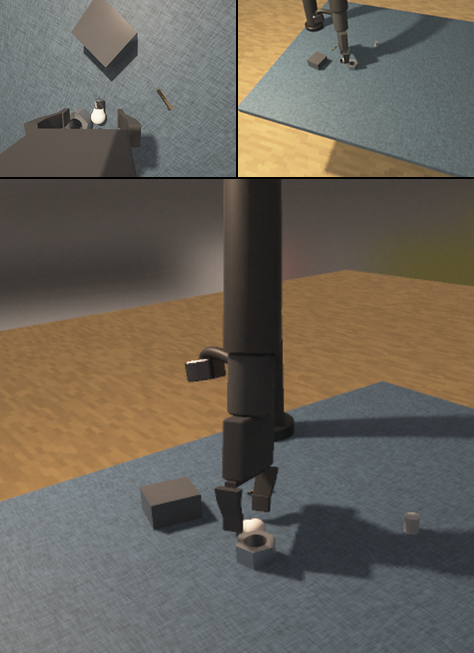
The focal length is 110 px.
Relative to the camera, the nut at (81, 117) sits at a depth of 16.2 cm.
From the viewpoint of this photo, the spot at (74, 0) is 15.0 cm away.
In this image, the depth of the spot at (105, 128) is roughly 18.1 cm.
